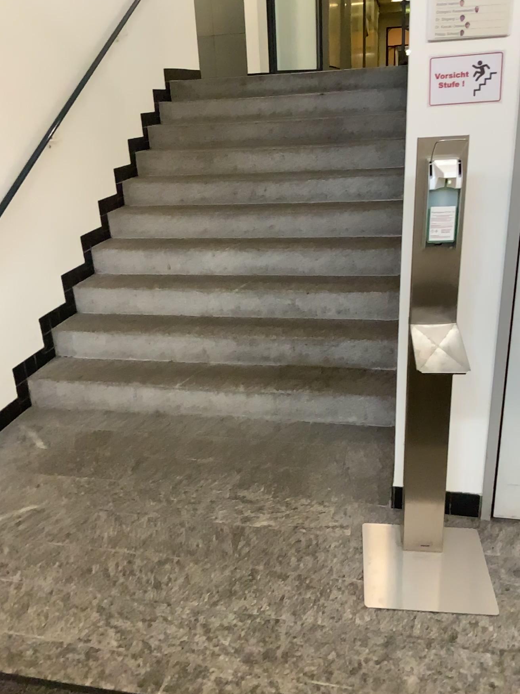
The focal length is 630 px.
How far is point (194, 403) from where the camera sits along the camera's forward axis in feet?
10.4

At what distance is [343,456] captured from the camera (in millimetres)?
2747

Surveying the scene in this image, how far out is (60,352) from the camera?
3.46m

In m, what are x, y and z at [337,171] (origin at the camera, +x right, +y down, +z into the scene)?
(0.51, -1.17, 4.21)

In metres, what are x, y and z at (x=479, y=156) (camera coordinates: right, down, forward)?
(0.65, -0.56, 1.88)

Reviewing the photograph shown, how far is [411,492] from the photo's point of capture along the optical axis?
7.46 feet

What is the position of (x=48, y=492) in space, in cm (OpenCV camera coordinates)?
(-87, 60, 261)

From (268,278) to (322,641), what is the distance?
221 cm

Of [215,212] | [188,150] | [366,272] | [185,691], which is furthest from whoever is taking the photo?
[188,150]

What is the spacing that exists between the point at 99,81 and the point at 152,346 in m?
1.89

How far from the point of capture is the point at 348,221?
3869 millimetres

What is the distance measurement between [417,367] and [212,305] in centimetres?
179

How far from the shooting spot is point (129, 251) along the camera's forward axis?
3977mm

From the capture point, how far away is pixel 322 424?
117 inches

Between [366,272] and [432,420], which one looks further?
[366,272]

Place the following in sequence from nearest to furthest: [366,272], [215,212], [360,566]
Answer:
[360,566] < [366,272] < [215,212]

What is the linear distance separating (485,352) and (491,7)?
1018 mm

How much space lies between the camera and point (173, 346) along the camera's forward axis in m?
3.39

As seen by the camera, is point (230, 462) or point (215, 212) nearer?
point (230, 462)

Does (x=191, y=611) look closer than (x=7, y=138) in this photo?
Yes

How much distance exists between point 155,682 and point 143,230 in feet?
9.68

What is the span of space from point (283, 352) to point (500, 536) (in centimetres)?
142

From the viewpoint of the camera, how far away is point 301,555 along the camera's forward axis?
7.16 feet
